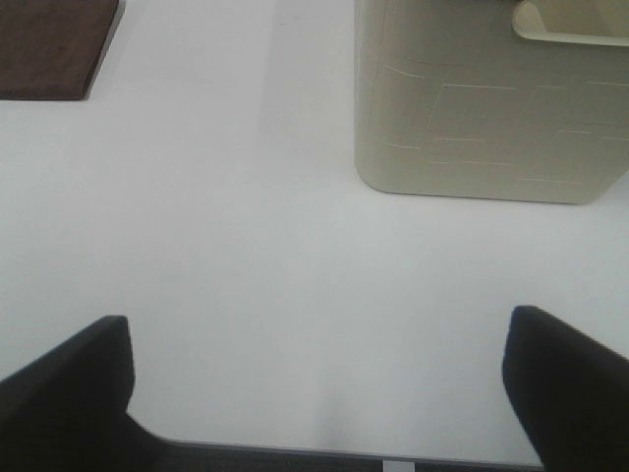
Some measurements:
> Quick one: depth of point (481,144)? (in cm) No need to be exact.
35 cm or so.
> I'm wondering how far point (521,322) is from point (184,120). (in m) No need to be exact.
Somewhere around 0.40 m.
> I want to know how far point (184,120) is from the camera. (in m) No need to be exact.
Looks like 0.46 m.
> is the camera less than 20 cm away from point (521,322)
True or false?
True
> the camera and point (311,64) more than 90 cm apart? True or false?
False
